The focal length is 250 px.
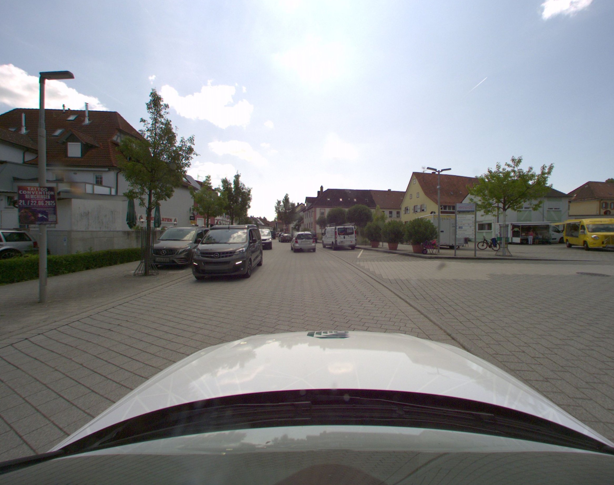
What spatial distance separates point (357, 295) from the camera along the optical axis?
6358mm

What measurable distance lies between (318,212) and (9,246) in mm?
48086

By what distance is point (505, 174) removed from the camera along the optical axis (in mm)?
11990

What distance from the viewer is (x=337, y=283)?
25.6 ft

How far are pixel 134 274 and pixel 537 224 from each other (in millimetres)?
36757

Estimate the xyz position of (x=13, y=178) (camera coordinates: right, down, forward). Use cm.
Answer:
(-2377, -519, 2232)

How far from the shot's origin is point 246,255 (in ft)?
30.6

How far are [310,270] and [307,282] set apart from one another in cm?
254

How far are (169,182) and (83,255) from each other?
16.5ft

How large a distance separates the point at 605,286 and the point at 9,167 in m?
36.3

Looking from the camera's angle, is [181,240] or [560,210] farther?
[560,210]

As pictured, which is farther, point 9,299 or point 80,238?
point 80,238

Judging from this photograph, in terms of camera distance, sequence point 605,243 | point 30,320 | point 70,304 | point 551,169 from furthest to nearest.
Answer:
point 605,243
point 551,169
point 70,304
point 30,320

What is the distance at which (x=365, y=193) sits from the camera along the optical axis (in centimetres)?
6057

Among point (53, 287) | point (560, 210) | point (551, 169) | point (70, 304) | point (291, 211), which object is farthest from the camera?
point (291, 211)

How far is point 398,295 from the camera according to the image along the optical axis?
6035 millimetres

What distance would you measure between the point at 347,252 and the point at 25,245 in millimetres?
16963

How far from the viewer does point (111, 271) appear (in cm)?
1110

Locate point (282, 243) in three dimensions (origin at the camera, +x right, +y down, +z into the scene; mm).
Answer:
(-3512, 36, 38148)

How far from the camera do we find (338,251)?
19698 mm

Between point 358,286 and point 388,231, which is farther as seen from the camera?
point 388,231

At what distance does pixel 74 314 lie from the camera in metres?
5.51

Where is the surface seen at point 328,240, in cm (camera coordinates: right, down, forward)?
(198, -18, 2210)
